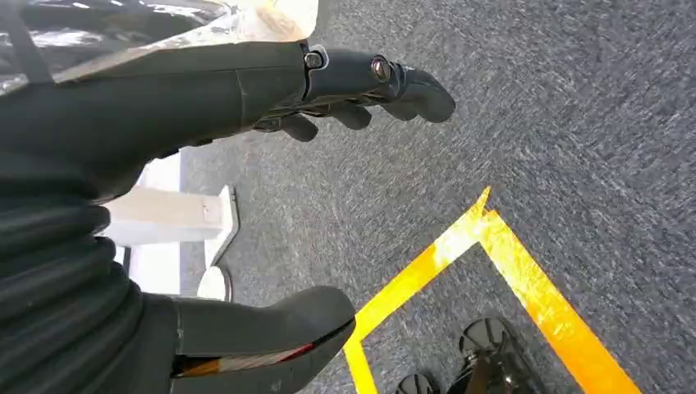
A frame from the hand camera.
Q: Looking at this photo, would you say point x=647, y=258 is nearer to the camera than point x=427, y=251? Answer in JSON.
A: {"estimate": true}
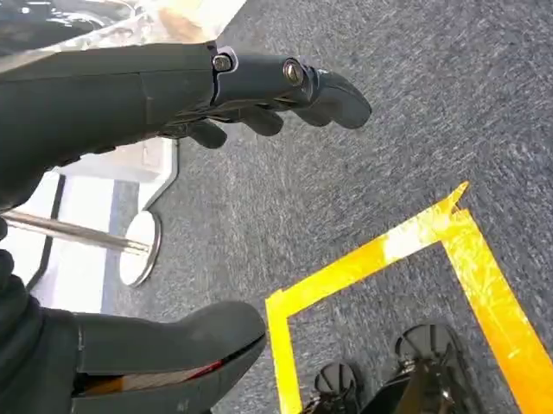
Q: Looking at this photo, would you say point x=504, y=70 is nearer to the camera than point x=140, y=175? Answer in JSON.
A: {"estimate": true}
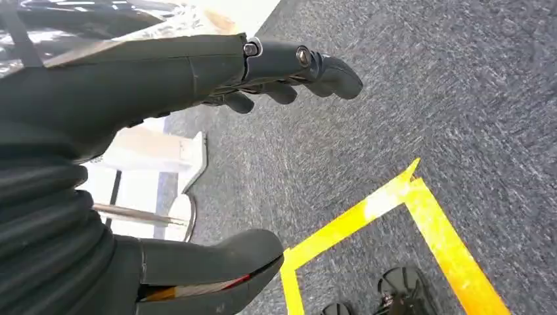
Q: Looking at this photo, would you say point x=505, y=50 is nearer to the camera than point x=277, y=130? Answer in JSON.
A: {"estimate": true}
